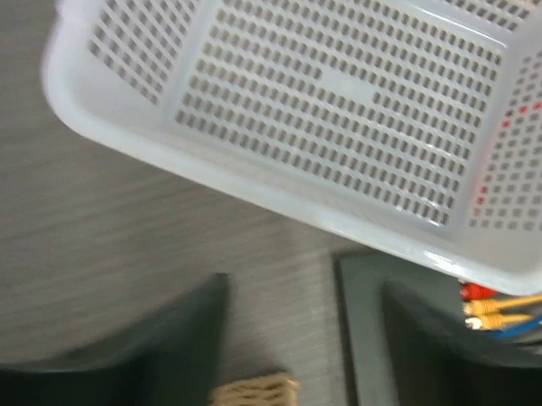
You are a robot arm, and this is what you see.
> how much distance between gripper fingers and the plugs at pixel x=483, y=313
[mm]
roughly 236 millimetres
